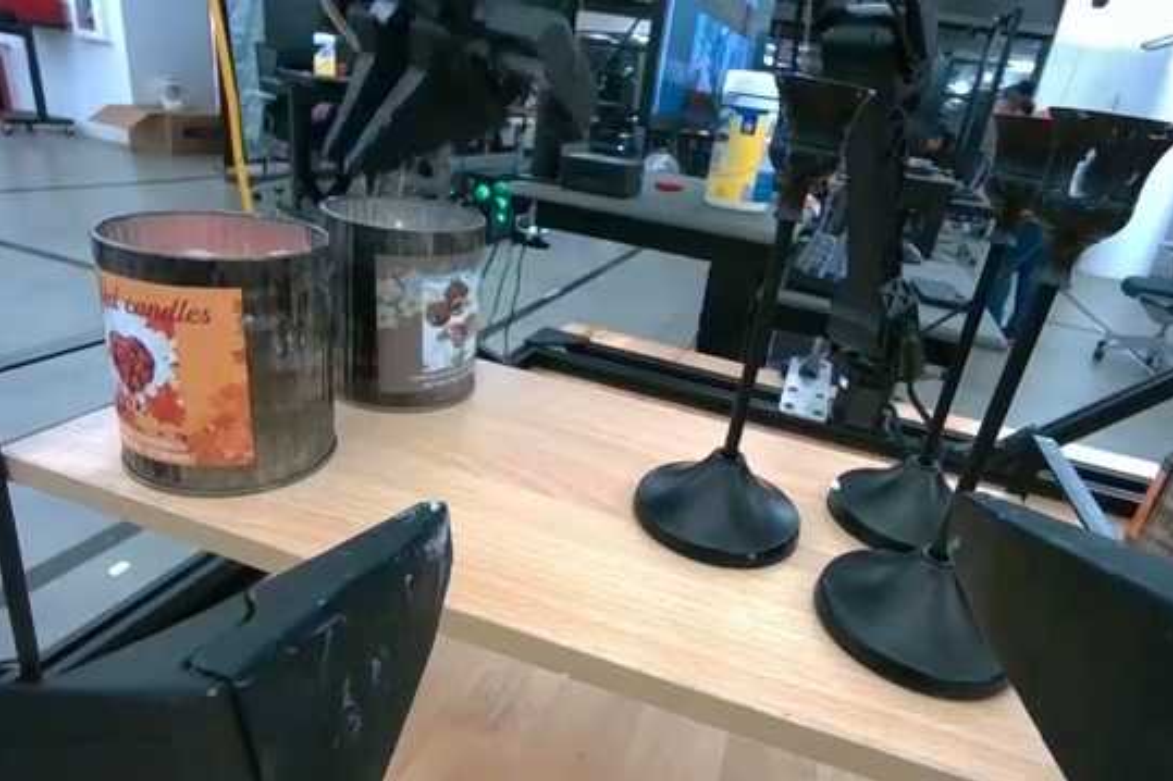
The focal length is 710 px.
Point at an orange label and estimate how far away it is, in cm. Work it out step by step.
Location: (177, 344)
Edge pixels: (116, 373), (244, 362)
Apparent span = sqrt((244 - 116)**2 + (373 - 362)**2) = 128 px
Physical span ~ 4.3 cm
Distance = focal length * physical span / apparent span = 710 * 4.3 / 128 = 23.9 cm
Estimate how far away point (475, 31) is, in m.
0.325
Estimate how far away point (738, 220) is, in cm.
113.8
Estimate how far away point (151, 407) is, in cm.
23.7
